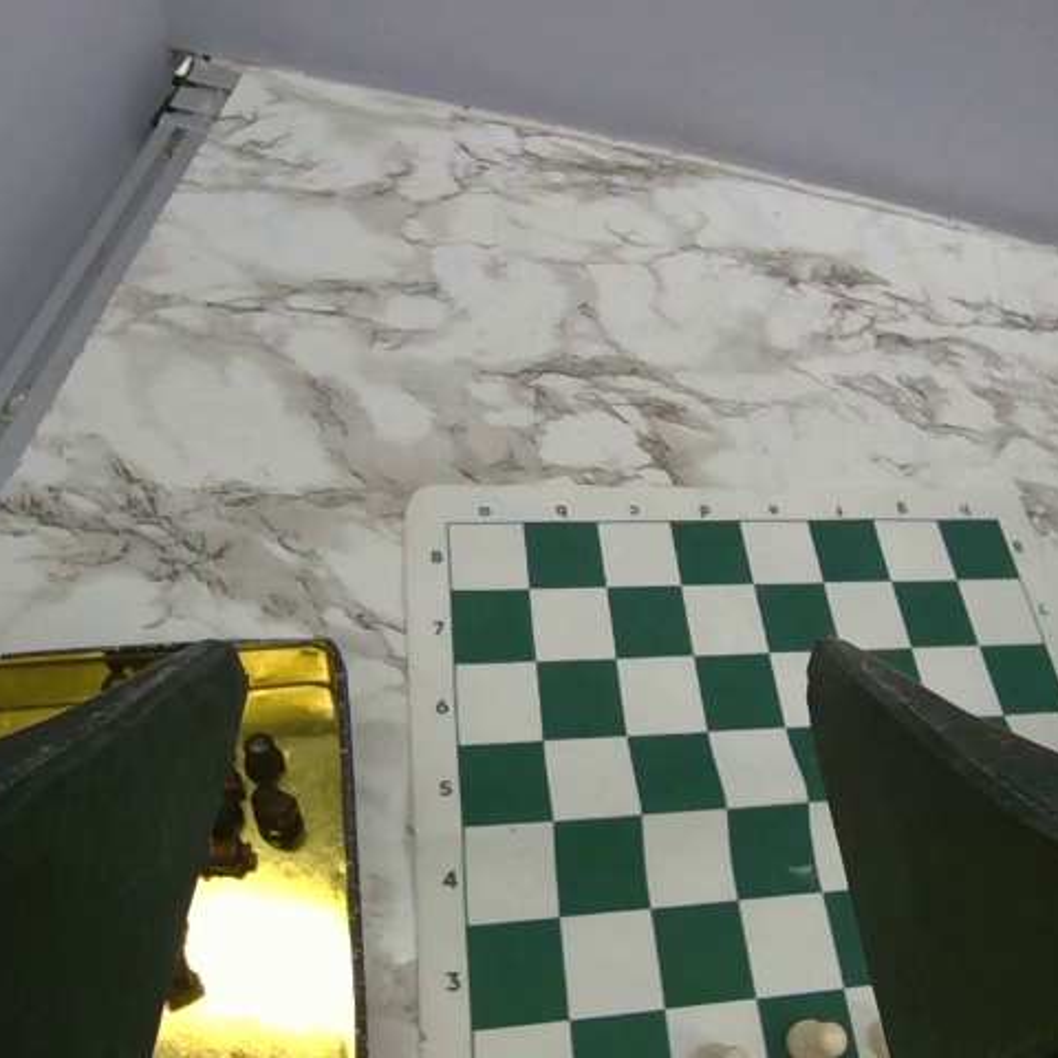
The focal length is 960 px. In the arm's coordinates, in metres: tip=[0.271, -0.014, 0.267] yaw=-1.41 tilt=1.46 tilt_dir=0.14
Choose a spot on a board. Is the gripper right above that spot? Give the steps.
Board: pixel (633, 909)
Spot straight below the gripper: (442, 960)
Offset right in the picture ≈ 0.075 m
Offset up in the picture ≈ 0.020 m
Picture right, in the arm's axes = (cos(yaw), sin(yaw)) = (cos(-1.41), sin(-1.41)) = (0.160, -0.987)
Picture up, in the arm's axes = (-sin(yaw), cos(yaw)) = (0.987, 0.160)
Move = offset right × picture right + offset up × picture up = 0.075 × (0.160, -0.987) + 0.020 × (0.987, 0.160) = (0.032, -0.071) m
Target = tip + move = (0.271, -0.014) + (0.032, -0.071) = (0.303, -0.085) m
Length of the move = √(0.032² + (-0.071)²) = 0.078 m
Lined up (within 0.02 m)? 0.078 ≥ 0.02, so no
